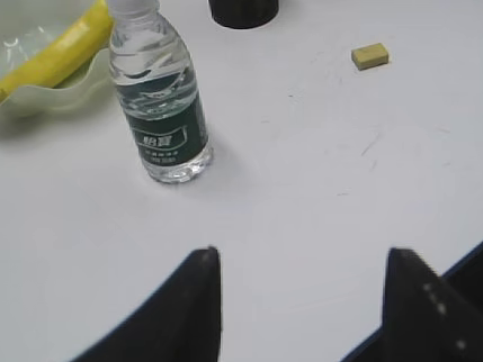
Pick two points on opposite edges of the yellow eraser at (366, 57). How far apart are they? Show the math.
Real size ≈ 3.4 cm
Edges: (354, 61), (387, 52)
Size in pixels = √((387 - 354)² + (61 - 52)²) = 34 px
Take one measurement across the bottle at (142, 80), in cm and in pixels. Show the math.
Real size ≈ 5.4 cm
Edges: (116, 88), (192, 67)
Size in pixels = √((192 - 116)² + (88 - 67)²) = 79 px
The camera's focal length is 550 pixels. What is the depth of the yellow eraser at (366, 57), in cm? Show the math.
Depth = focal length × real size / size in pixels = 550 × 3.4 / 34 = 55.0 cm
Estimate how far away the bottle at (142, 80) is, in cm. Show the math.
Depth = focal length × real size / size in pixels = 550 × 5.4 / 79 = 37.6 cm
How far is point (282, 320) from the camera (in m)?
0.370
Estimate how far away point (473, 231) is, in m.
0.410
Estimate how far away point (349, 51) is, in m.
0.560
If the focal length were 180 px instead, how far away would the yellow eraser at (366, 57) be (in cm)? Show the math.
Depth = focal length × real size / size in pixels = 180 × 3.4 / 34 = 18.0 cm
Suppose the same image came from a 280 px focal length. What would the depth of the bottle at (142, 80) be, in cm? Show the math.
Depth = focal length × real size / size in pixels = 280 × 5.4 / 79 = 19.1 cm
